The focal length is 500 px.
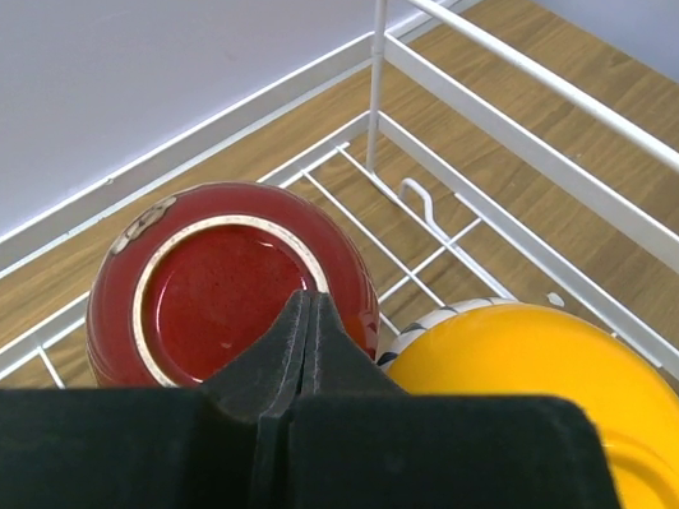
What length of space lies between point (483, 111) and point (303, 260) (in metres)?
0.117

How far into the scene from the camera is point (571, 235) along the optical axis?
31.2 cm

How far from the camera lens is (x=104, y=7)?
0.863 ft

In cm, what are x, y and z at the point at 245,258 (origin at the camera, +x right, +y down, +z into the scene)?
(-2.9, 0.1, 15.5)

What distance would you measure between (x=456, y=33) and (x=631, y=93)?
145 millimetres

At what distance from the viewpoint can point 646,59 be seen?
414 mm

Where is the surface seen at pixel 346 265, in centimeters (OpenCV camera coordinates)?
(0.2, 0.4, 16.7)

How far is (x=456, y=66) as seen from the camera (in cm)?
39.6

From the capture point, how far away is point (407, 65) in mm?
240

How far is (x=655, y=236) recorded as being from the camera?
0.187 metres

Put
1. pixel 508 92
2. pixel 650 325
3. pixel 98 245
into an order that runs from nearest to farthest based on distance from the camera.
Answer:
1. pixel 650 325
2. pixel 98 245
3. pixel 508 92

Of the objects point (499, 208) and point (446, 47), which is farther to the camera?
point (446, 47)

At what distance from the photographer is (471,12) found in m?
0.433

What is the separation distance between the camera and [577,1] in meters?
0.442

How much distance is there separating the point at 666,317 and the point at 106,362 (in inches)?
11.40

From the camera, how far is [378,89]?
26.7 centimetres

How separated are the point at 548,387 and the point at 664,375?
175mm

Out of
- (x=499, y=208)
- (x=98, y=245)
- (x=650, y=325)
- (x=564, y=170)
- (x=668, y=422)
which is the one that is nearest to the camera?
(x=668, y=422)

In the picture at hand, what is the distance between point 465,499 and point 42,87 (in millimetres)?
315

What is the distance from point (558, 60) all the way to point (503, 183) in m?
0.144

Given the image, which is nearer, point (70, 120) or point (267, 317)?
point (267, 317)

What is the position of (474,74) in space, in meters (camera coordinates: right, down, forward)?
(0.106, -0.142, 0.391)

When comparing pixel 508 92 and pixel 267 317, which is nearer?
pixel 267 317
